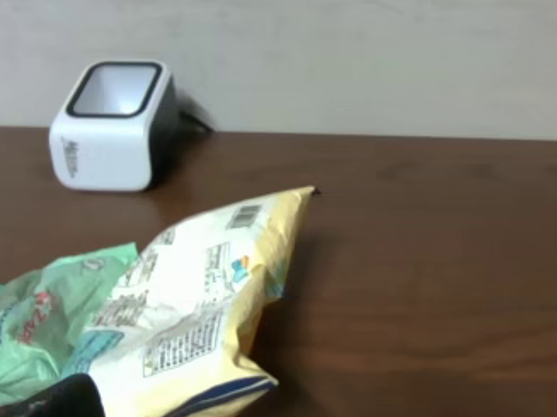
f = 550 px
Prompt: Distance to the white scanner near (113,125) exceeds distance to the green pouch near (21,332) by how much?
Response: 196 millimeters, approximately.

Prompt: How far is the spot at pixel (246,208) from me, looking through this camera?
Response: Depth: 363 millimeters.

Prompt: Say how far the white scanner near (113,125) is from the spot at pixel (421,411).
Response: 356 millimeters

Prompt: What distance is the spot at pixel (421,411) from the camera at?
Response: The depth is 284 millimeters.

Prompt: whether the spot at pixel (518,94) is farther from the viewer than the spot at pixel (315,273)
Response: Yes.

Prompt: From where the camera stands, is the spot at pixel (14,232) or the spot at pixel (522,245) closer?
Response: The spot at pixel (522,245).

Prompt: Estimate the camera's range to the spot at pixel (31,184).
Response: Around 554 millimeters.

